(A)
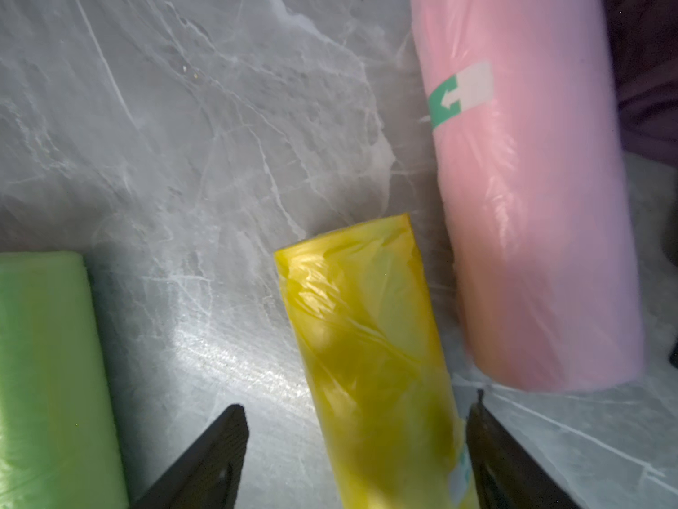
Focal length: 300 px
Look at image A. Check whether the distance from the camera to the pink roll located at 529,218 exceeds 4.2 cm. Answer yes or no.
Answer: yes
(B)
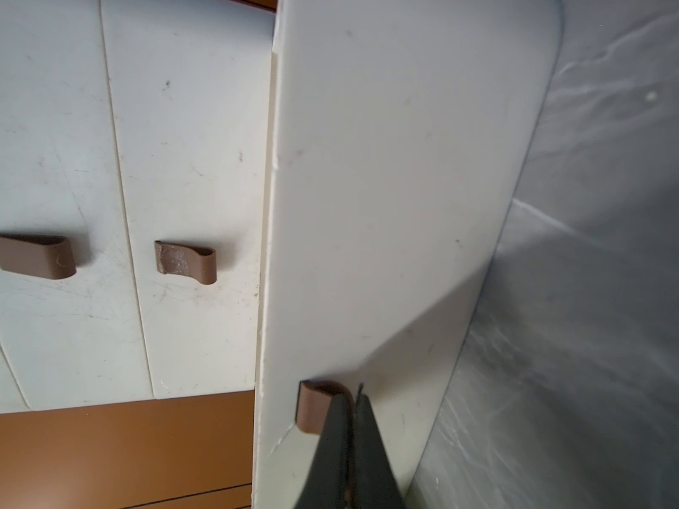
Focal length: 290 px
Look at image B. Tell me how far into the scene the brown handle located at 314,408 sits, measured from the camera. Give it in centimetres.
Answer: 9.8 cm
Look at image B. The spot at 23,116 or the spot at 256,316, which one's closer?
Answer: the spot at 23,116
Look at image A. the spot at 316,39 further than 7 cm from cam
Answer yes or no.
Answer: yes
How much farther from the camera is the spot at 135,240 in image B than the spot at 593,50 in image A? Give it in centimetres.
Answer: 10.3 cm
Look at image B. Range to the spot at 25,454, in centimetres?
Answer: 51.9 cm
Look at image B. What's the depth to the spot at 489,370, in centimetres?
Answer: 9.8 cm
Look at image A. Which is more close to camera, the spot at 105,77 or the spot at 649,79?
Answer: the spot at 649,79
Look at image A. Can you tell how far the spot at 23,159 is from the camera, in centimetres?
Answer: 14.1 cm
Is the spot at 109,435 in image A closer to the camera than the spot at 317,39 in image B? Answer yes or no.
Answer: no
